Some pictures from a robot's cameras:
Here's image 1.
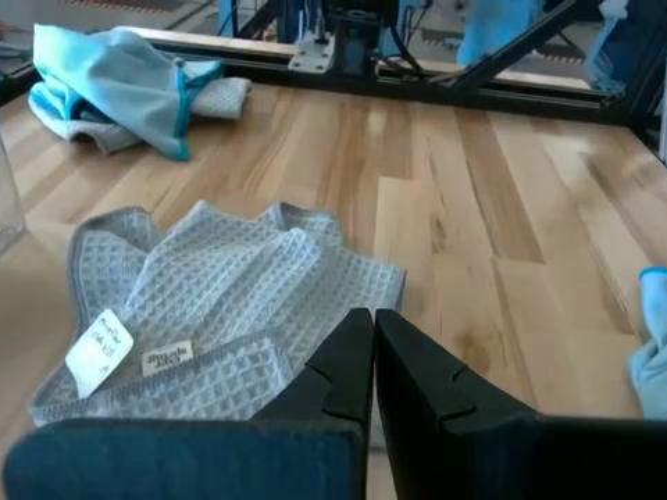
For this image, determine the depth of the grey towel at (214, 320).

244 mm

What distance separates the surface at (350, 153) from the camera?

458 mm

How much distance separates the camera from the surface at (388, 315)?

100 mm

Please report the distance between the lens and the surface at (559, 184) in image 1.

444 mm

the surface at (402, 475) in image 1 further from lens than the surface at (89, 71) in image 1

no

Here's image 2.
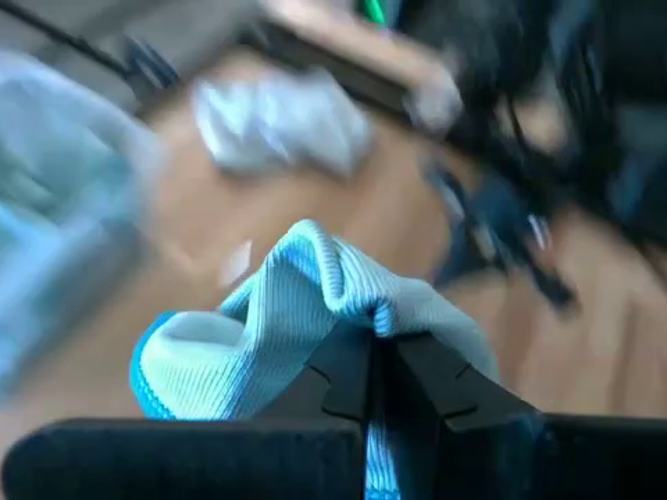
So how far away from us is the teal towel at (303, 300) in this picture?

108 mm

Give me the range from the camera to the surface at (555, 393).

441 mm

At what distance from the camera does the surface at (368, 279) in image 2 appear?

92 mm

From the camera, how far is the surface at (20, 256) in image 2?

287 mm

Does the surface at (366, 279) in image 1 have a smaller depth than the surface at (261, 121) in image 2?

yes

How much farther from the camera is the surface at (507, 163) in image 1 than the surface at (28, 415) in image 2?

95 mm

